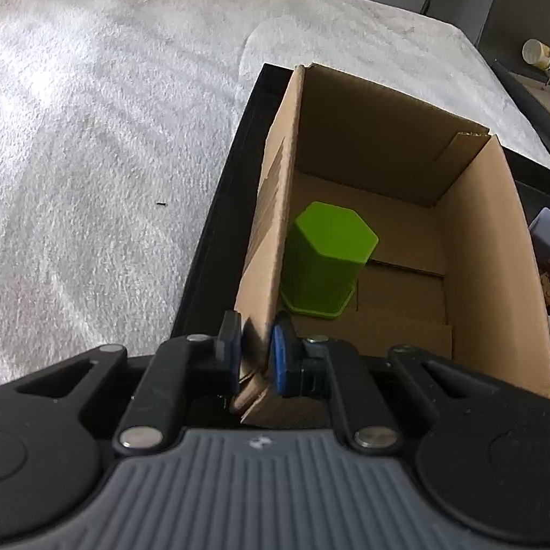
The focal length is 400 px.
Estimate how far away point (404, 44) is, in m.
0.540
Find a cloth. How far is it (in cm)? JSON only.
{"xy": [17, 123], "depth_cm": 30.1}
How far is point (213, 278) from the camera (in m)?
0.240
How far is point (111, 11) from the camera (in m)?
0.451
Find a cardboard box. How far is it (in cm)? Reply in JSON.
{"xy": [451, 279], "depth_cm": 27.0}
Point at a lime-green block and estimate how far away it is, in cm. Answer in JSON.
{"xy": [328, 242], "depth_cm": 21.8}
